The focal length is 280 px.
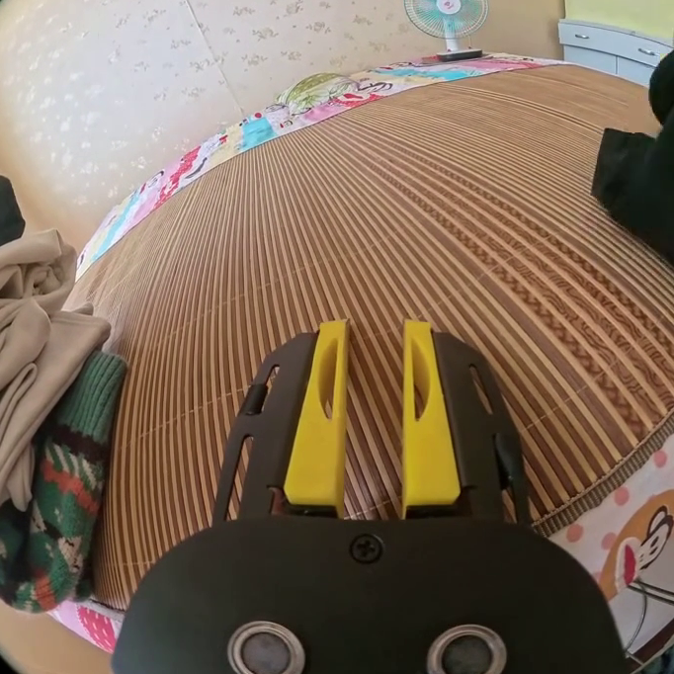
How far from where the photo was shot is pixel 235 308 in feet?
0.789

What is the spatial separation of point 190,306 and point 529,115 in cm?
56.6

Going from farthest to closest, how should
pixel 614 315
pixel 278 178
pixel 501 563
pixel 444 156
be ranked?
1. pixel 278 178
2. pixel 444 156
3. pixel 614 315
4. pixel 501 563

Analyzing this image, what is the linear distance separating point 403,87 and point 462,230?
81.1 cm

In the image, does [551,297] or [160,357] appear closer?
[551,297]

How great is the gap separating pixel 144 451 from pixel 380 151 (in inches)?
17.56

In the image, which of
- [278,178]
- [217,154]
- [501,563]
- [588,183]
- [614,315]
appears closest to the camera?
[501,563]

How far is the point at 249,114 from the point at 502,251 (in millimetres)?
1636

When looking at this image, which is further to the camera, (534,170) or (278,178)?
(278,178)

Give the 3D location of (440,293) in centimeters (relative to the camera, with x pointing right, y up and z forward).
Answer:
(6.6, 2.9, 17.0)

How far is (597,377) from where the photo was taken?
10.0 cm

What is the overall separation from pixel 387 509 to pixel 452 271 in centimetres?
15.2

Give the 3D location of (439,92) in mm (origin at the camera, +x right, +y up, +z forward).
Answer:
(228, 610, 494)

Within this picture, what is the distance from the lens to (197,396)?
19.8 centimetres

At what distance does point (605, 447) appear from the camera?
82 mm

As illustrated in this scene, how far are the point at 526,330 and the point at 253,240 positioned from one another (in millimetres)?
286

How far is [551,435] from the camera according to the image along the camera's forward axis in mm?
99

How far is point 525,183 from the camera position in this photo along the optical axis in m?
0.201

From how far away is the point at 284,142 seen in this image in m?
0.570

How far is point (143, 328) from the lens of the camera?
293 millimetres

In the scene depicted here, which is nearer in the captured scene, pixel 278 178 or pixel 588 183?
pixel 588 183

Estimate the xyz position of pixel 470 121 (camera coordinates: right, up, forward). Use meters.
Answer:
(0.202, 0.351, 0.330)

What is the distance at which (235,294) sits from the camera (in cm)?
25.4
